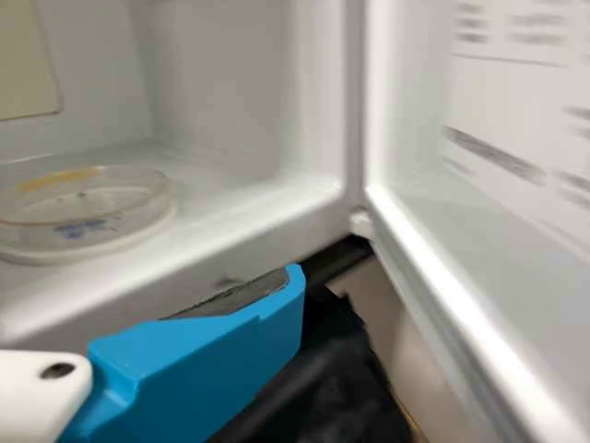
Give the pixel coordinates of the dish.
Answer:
(84, 210)

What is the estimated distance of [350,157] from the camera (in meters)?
0.262

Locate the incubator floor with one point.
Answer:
(250, 208)
